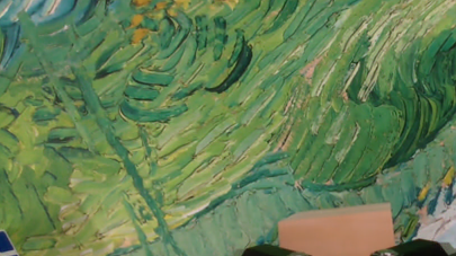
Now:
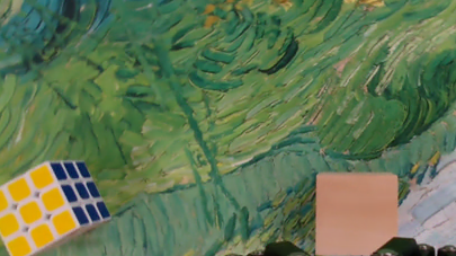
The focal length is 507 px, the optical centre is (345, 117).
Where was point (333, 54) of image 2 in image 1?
[298, 56]
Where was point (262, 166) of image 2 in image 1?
[223, 213]
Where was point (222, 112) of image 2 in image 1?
[165, 148]
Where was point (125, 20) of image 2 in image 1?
[39, 50]
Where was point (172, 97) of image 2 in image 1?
[102, 137]
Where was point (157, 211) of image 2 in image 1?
out of view
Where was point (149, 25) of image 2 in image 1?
[67, 51]
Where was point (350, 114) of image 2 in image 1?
[329, 131]
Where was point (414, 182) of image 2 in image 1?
[425, 212]
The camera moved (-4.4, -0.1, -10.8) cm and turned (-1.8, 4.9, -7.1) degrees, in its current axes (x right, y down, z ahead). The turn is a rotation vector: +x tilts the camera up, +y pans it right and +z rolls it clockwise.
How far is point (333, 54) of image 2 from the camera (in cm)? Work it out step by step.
In image 1: (298, 56)
Lens distortion: small
With the camera's turn undone = (298, 56) rotated by (1.8, -4.9, 7.1) degrees = (263, 31)
Disparity in x = 263 − 333 = -70 px
Pixels from centre = 263 − 345 = -82 px
Depth = (focal length × move right − pixels from centre × move ahead) / disparity = (507 × (-4.4) − (-82) × (-10.8)) / (-70) = (-2230.8 − 885.6) / (-70) = -3116.4 / (-70) = 44.5 cm
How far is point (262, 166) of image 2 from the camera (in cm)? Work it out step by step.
In image 1: (223, 213)
Lens distortion: small
With the camera's turn undone = (223, 213) rotated by (1.8, -4.9, 7.1) degrees = (167, 180)
Disparity in x = 167 − 262 = -95 px
Pixels from centre = 167 − 345 = -178 px
Depth = (focal length × move right − pixels from centre × move ahead) / disparity = (507 × (-4.4) − (-178) × (-10.8)) / (-95) = (-2230.8 − 1922.4) / (-95) = -4153.2 / (-95) = 43.7 cm
